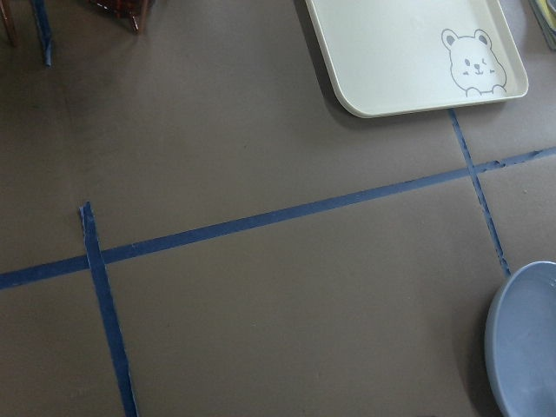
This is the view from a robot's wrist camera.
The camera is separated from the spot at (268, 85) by 372 millimetres.
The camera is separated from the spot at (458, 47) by 494 millimetres.
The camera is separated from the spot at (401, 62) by 448 millimetres.
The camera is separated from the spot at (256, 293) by 323 millimetres.
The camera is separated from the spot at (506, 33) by 532 millimetres.
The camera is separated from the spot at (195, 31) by 353 millimetres.
